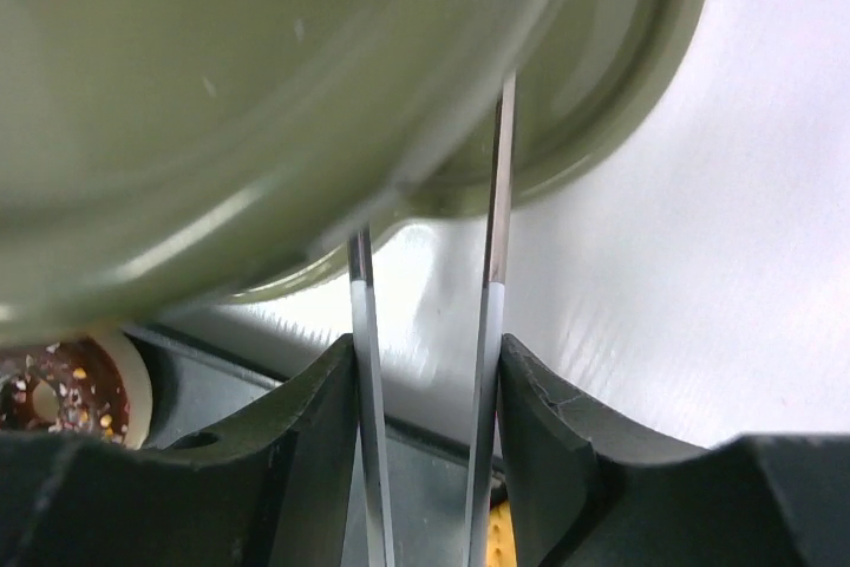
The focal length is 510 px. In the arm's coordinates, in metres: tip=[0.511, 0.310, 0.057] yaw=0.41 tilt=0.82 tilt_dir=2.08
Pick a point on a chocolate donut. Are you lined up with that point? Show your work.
Chocolate donut: at (44, 389)
Going straight down, the gripper lands at: (441, 322)
Offset right in the picture ≈ -0.144 m
Offset up in the picture ≈ -0.025 m
Picture right, in the arm's axes = (cos(yaw), sin(yaw)) = (cos(0.41), sin(0.41)) = (0.917, 0.399)
Picture up, in the arm's axes = (-sin(yaw), cos(yaw)) = (-0.399, 0.917)
Move = offset right · picture right + offset up · picture up = -0.144 · (0.917, 0.399) + (-0.025) · (-0.399, 0.917) = (-0.122, -0.080) m
Target = tip + move = (0.511, 0.310) + (-0.122, -0.080) = (0.389, 0.230) m
Distance to move = √((-0.122)² + (-0.080)²) = 0.146 m
Lined up (within 0.02 m)? 0.146 ≥ 0.02, so no
